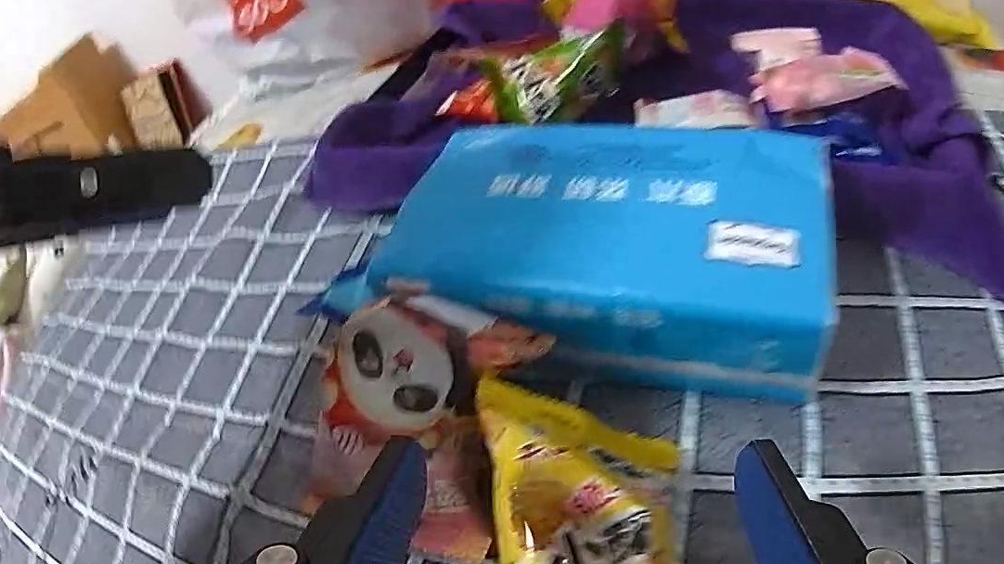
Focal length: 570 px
How wide is the blue tissue pack, so I know how far to open the claw, in meters? Answer: 0.091 m
which one is more distant the yellow snack packet at 581,491 or the blue tissue pack Answer: the blue tissue pack
